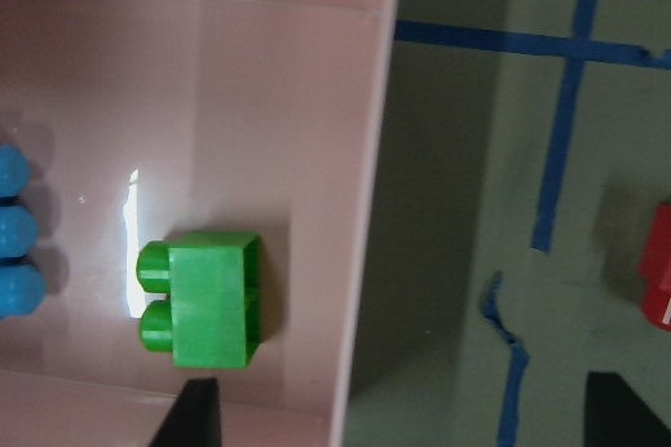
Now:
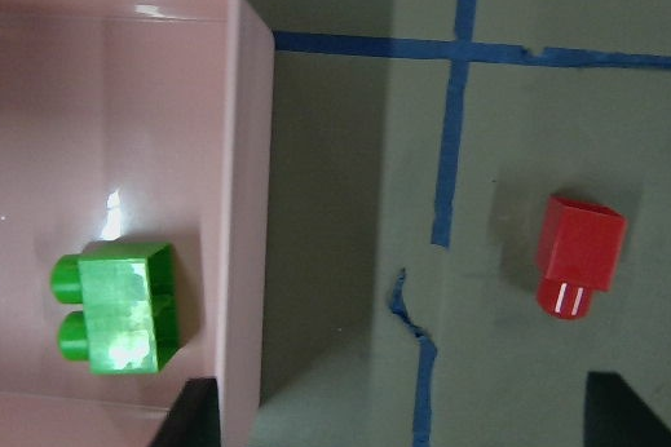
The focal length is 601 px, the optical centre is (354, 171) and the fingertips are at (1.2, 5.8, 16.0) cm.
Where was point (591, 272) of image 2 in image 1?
out of view
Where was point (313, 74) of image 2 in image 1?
[419, 65]
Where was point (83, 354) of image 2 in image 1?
[166, 345]
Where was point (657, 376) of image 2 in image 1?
out of view
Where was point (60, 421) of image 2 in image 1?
[135, 414]
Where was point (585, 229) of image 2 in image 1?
out of view
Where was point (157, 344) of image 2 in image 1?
[246, 339]
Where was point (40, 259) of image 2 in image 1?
[119, 244]
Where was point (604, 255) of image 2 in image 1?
out of view
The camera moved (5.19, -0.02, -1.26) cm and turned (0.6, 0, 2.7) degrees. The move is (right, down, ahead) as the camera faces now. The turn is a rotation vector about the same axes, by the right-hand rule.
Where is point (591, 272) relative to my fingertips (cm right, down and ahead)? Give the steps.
In image 1: out of view, so can't triangulate
Depth by eye ≈ 28.8 cm
Right of the camera = (x - centre x) * depth / focal length = (591 - 354) * 28.8 / 601 = 11.4 cm
Down from the camera = (y - centre y) * depth / focal length = (272 - 171) * 28.8 / 601 = 4.8 cm
Offset = (right, down, depth) - fingertips = (11.4, 4.8, 28.8) - (1.2, 5.8, 16.0) = (10.2, -1.0, 12.8) cm
Between the fingers? no
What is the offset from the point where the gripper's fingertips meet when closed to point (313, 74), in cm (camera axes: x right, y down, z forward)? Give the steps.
In image 1: (419, 65)
Lens distortion: small
Without the rotation = (419, 65) rotated by (-0.6, 0, -2.7) degrees = (414, 69)
Shift in x = 414 - 313 = 101 px
Pixels from centre = 414 - 354 = 60 px
Depth = (focal length * move right - pixels from centre * move ahead) / shift = (601 * 5.19 - 60 * (-1.26)) / 101 = (3119.19 - (-75.6)) / 101 = 3194.79 / 101 = 31.6 cm
Right of the camera = (x - centre x) * depth / focal length = (313 - 354) * 31.6 / 601 = -2.2 cm
Down from the camera = (y - centre y) * depth / focal length = (74 - 171) * 31.6 / 601 = -5.1 cm
Offset = (right, down, depth) - fingertips = (-2.2, -5.1, 31.6) - (1.2, 5.8, 16.0) = (-3.4, -10.9, 15.6) cm
Between the fingers? no
